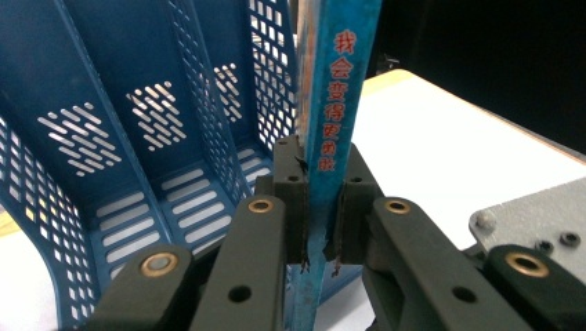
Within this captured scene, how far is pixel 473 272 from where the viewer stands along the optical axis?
0.06 m

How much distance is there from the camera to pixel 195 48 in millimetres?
263

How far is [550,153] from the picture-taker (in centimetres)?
46.6

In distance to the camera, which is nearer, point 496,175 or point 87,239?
point 87,239

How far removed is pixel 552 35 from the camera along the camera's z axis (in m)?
1.04

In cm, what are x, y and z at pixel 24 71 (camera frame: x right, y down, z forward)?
(-24.2, -8.5, 26.8)

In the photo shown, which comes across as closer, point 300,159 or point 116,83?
point 300,159

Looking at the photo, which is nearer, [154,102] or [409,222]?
[409,222]

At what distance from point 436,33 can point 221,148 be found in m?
1.55

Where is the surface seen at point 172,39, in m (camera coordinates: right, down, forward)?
(-0.128, -0.134, 0.315)

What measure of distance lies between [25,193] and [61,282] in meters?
0.08

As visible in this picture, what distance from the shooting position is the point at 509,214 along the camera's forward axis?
0.10m

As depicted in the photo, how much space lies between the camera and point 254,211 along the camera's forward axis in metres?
0.07

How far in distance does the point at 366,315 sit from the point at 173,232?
0.768 feet

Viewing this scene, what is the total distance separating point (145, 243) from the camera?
1.136ft

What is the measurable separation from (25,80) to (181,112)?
0.482ft

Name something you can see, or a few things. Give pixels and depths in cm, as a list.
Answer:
- blue perforated file rack [140, 131]: 36.1 cm

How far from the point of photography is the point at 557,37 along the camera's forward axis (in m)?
1.03
